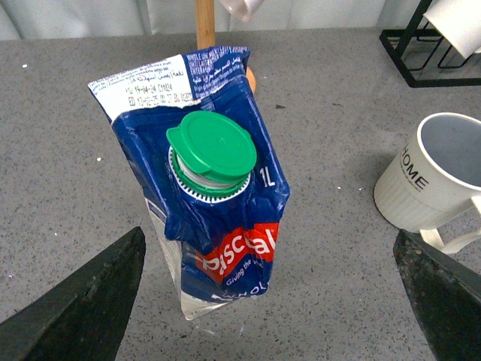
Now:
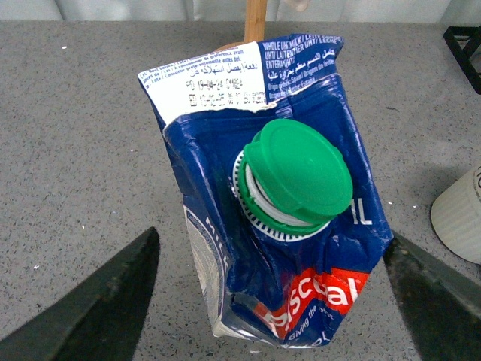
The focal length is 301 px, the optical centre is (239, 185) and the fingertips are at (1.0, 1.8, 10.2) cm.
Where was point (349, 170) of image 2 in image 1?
[255, 145]
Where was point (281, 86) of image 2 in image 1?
[205, 88]
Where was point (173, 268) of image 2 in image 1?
[145, 263]
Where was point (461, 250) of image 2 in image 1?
[398, 222]
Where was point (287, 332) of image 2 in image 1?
[223, 276]
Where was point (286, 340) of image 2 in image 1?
[224, 285]
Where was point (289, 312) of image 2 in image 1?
[223, 261]
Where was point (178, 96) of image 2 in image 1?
[120, 99]
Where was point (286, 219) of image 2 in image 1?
[207, 184]
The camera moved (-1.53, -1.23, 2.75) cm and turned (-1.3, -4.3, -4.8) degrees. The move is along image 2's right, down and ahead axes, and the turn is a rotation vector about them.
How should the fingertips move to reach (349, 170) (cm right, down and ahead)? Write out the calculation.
Match in image 1: (255, 145)
Lens distortion: small
With the camera's turn undone = (255, 145) rotated by (1.3, 4.3, 4.8) degrees = (281, 140)
Parallax in x = 281 - 349 = -68 px
Pixels from centre = 281 - 239 = 42 px
Depth = (focal length * move right - pixels from centre * move ahead) / parallax = (301 * (-1.53) - 42 * 2.75) / (-68) = (-460.53 - 115.5) / (-68) = -576.03 / (-68) = 8.5 cm
Right of the camera = (x - centre x) * depth / focal length = (349 - 239) * 8.5 / 301 = 3.1 cm
Down from the camera = (y - centre y) * depth / focal length = (170 - 185) * 8.5 / 301 = -0.4 cm
From the fingertips = (right, down, depth) - fingertips = (3.1, -0.4, 8.5) - (1.0, 1.8, 10.2) = (2.1, -2.2, -1.7) cm
Between the fingers? no
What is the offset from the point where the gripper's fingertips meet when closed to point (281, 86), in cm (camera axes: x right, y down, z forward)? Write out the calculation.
Match in image 1: (205, 88)
Lens distortion: small
With the camera's turn undone = (205, 88) rotated by (1.3, 4.3, 4.8) degrees = (236, 79)
Parallax in x = 236 - 281 = -45 px
Pixels from centre = 236 - 239 = -3 px
Depth = (focal length * move right - pixels from centre * move ahead) / parallax = (301 * (-1.53) - (-3) * 2.75) / (-45) = (-460.53 - (-8.25)) / (-45) = -452.28 / (-45) = 10.1 cm
Right of the camera = (x - centre x) * depth / focal length = (281 - 239) * 10.1 / 301 = 1.4 cm
Down from the camera = (y - centre y) * depth / focal length = (86 - 185) * 10.1 / 301 = -3.3 cm
From the fingertips = (right, down, depth) - fingertips = (1.4, -3.3, 10.1) - (1.0, 1.8, 10.2) = (0.4, -5.1, -0.1) cm
Between the fingers? no
